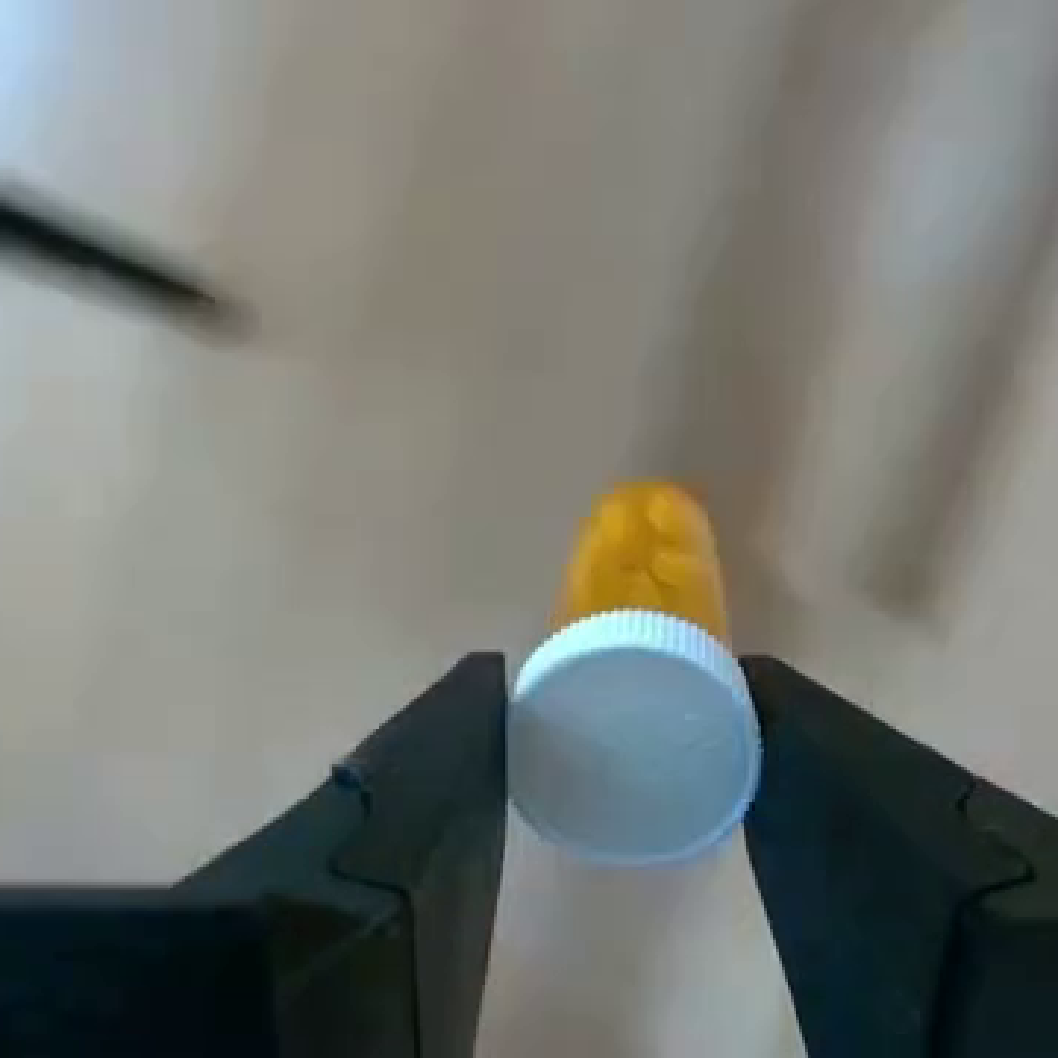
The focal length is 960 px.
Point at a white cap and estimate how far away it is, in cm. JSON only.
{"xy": [633, 739], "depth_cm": 9.3}
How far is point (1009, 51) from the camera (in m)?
0.237
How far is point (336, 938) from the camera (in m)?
0.040
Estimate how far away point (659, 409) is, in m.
0.256
